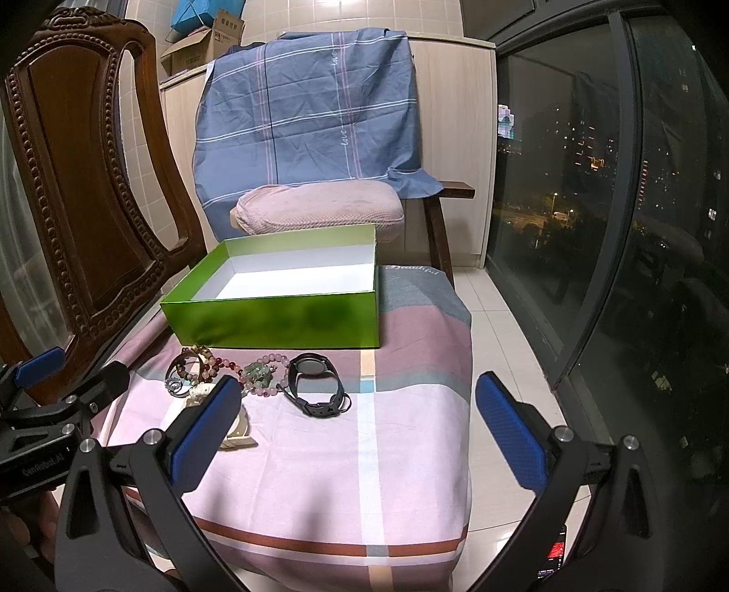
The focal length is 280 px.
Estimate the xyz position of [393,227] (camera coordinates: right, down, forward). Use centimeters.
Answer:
(6.4, -13.3, 52.7)

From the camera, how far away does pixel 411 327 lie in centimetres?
32.4

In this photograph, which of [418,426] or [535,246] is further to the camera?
[535,246]

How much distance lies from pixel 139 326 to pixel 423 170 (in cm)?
110.0

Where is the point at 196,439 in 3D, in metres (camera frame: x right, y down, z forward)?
(-0.051, 0.044, 0.068)

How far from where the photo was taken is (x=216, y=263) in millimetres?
429

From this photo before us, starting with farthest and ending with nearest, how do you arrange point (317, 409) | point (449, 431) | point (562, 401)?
point (562, 401) > point (317, 409) > point (449, 431)

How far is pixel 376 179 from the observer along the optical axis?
40.45 inches

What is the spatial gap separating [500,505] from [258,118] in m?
1.467

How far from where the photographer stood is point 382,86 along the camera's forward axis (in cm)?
87.2

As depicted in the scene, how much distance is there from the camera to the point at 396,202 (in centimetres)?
59.2

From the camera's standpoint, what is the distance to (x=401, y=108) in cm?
90.2

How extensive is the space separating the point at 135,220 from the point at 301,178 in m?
0.812

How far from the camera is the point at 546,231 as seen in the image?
0.796 m

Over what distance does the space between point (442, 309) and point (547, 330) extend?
678mm

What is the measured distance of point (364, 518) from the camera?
15.2 cm

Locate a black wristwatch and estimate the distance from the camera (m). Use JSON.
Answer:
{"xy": [316, 387], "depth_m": 0.265}

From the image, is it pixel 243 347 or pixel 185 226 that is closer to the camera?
pixel 243 347
